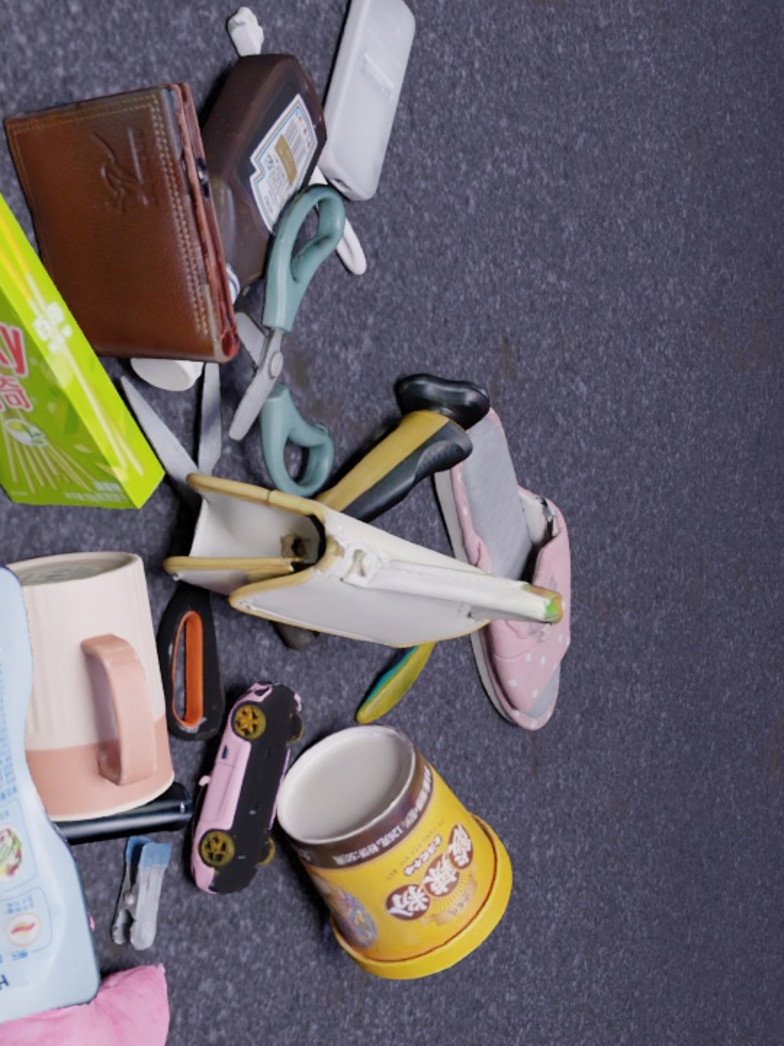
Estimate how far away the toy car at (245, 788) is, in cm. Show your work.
Edges: (270, 683), (217, 893)
True span ≈ 12.2 cm
Span in pixels = √((270 − 217)² + (893 − 683)²) = 217 px
Focal length ≈ 1330 px
Depth = focal length × true span ÷ span in pixels = 1330 × 12.2 ÷ 217 = 74.8 cm
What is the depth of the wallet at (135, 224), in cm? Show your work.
Edges: (100, 96), (153, 359)
True span ≈ 12.3 cm
Span in pixels = √((153 − 100)² + (359 − 96)²) = 268 px
Depth = focal length × true span ÷ span in pixels = 1330 × 12.3 ÷ 268 = 61.0 cm
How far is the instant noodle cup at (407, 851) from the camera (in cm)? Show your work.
Edges: (317, 741), (463, 959)
True span ≈ 16.0 cm
Span in pixels = √((463 − 317)² + (959 − 741)²) = 262 px
Depth = focal length × true span ÷ span in pixels = 1330 × 16.0 ÷ 262 = 81.2 cm
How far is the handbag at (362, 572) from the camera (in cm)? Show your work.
Edges: (209, 502), (561, 595)
True span ≈ 18.7 cm
Span in pixels = √((561 − 209)² + (595 − 502)²) = 364 px
Depth = focal length × true span ÷ span in pixels = 1330 × 18.7 ÷ 364 = 68.3 cm
